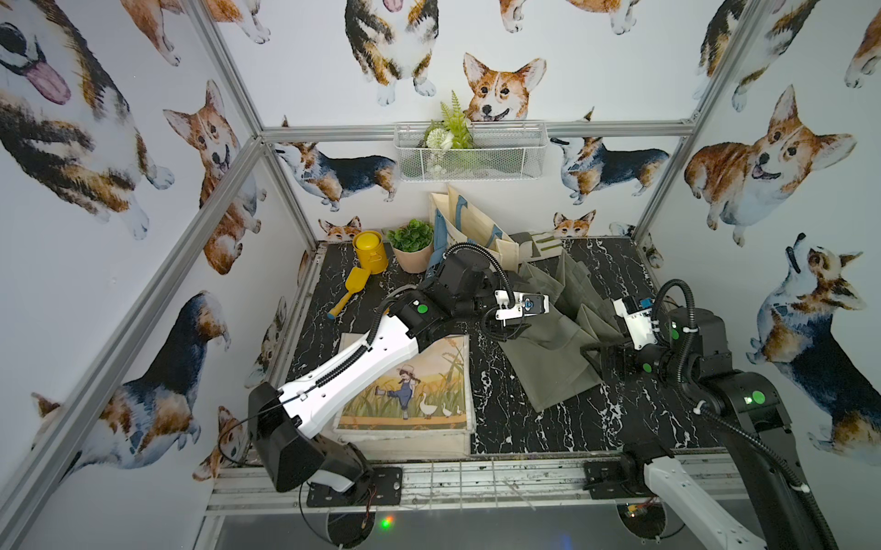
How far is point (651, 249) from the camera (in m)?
1.22
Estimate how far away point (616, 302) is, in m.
0.62
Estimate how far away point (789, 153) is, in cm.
71.3
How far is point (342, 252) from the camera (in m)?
1.22
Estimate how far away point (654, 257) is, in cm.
120.7
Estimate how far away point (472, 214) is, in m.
1.02
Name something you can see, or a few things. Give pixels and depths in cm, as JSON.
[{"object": "yellow-handled canvas bag", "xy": [432, 394], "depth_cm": 85.0}, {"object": "white Monet canvas bag", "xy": [455, 442], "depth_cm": 79.8}, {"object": "green succulent plant", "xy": [416, 235], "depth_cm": 105.0}]
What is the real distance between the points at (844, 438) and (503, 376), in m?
0.65
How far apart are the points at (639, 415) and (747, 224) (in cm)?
52.9
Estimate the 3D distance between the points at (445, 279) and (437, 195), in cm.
57.2
